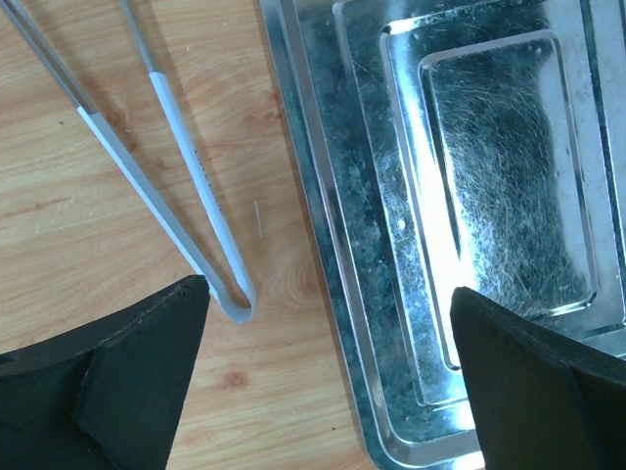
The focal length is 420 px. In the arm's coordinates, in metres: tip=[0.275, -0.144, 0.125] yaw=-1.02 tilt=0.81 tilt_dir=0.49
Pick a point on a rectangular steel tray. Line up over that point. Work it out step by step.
Rectangular steel tray: pixel (503, 119)
Where the gripper would land: (318, 257)
Error right in the picture ≈ 0.112 m
Error up in the picture ≈ 0.087 m
Picture right, in the arm's axes = (cos(yaw), sin(yaw)) = (cos(-1.02), sin(-1.02)) = (0.523, -0.852)
Picture up, in the arm's axes = (-sin(yaw), cos(yaw)) = (0.852, 0.523)
Move = error right * picture right + error up * picture up = 0.112 * (0.523, -0.852) + 0.087 * (0.852, 0.523) = (0.133, -0.050) m
Target = tip + move = (0.275, -0.144) + (0.133, -0.050) = (0.408, -0.194) m
Length of the move = sqrt(0.133^2 + (-0.050)^2) = 0.142 m
Lined up already (within 0.02 m)? 0.142 >= 0.02, so no
